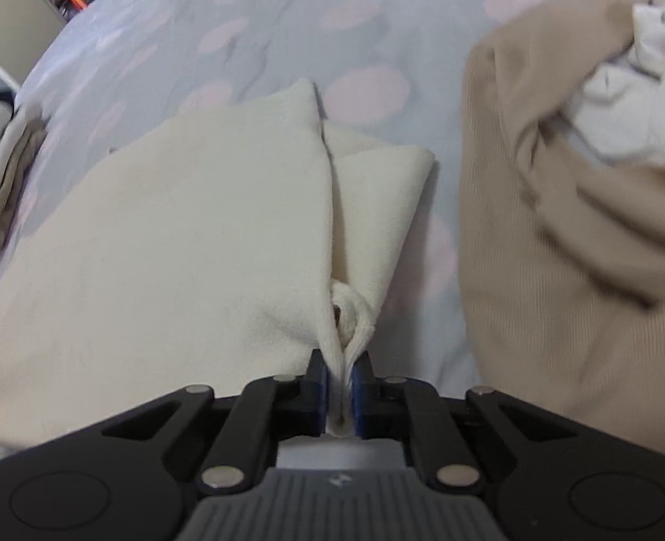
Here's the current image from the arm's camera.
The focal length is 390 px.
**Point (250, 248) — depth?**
0.206 m.

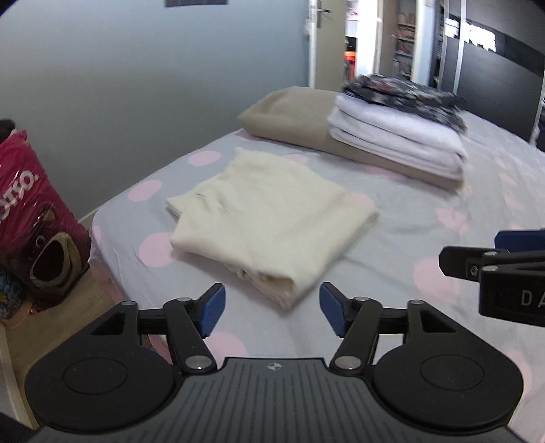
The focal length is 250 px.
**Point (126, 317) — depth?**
0.078 m.

